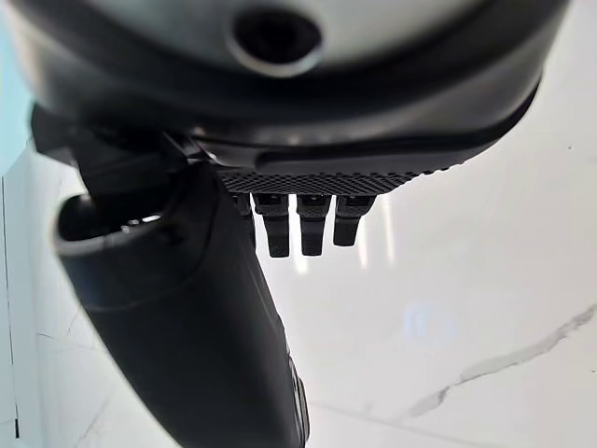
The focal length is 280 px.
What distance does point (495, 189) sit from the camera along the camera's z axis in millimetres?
333

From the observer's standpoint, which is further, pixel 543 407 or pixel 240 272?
pixel 543 407

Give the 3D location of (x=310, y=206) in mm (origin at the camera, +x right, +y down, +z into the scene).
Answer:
(7, -16, 163)

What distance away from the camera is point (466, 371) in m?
0.360

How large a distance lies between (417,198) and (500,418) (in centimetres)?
28.7

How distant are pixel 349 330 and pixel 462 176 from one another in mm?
261

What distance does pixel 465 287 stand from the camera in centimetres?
35.7

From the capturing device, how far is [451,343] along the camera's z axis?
0.366m

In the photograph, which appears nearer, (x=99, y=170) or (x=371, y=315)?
(x=99, y=170)

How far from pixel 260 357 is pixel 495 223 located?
0.366 metres

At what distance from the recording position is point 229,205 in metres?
0.064

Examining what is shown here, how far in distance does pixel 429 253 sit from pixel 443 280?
0.038 metres

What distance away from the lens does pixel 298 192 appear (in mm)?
97

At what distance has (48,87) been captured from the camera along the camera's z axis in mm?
46

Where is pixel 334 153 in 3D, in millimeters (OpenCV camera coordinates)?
(8, -18, 63)

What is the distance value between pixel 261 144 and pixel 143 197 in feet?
0.082

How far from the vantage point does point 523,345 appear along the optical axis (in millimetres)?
325

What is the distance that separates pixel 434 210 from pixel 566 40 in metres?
0.212

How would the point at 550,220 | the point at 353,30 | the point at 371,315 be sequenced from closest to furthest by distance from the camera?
the point at 353,30 → the point at 550,220 → the point at 371,315

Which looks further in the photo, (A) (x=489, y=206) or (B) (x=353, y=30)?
(A) (x=489, y=206)

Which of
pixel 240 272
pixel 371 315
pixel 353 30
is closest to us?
pixel 353 30

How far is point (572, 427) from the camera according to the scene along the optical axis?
0.981 ft

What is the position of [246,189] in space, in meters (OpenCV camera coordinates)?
(-0.017, -0.015, 0.093)
